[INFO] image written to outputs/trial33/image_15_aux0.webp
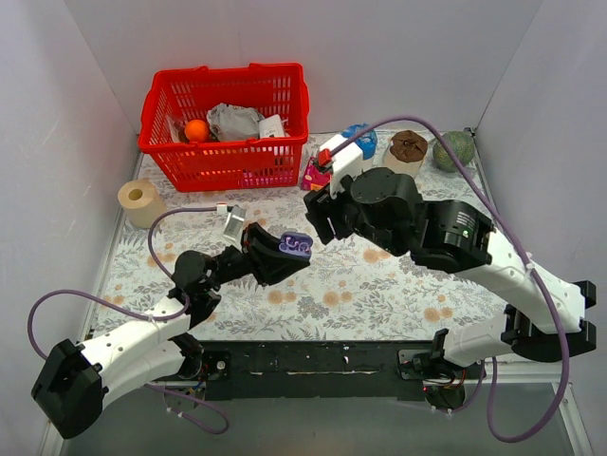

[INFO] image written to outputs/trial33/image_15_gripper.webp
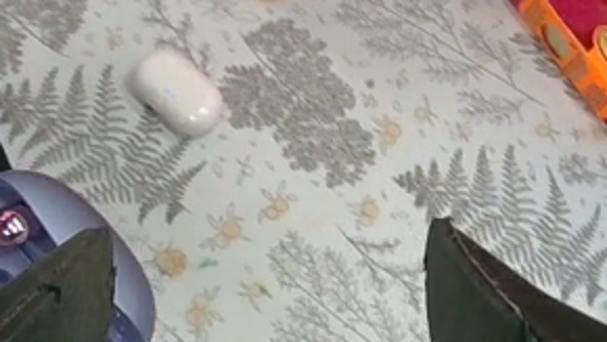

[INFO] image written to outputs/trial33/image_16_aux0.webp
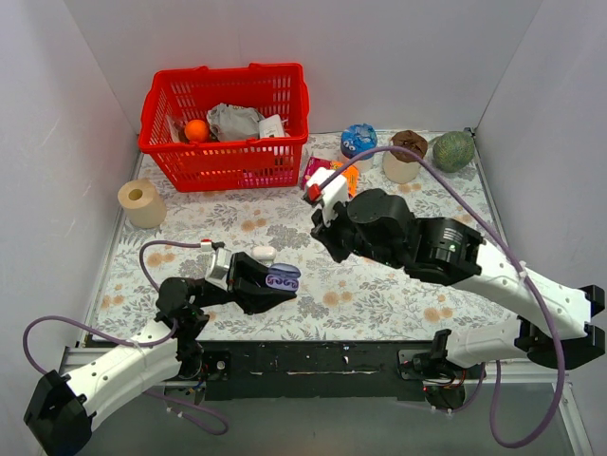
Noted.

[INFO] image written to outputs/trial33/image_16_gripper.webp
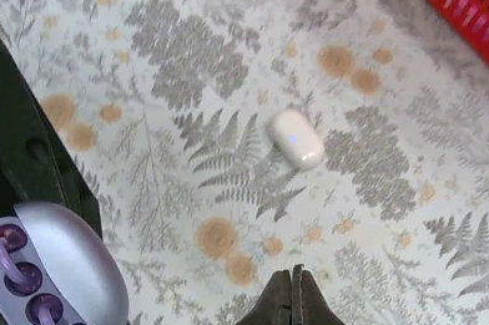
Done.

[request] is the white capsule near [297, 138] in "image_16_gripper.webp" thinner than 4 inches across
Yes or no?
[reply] Yes
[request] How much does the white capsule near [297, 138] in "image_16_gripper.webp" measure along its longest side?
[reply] ~2.6 inches
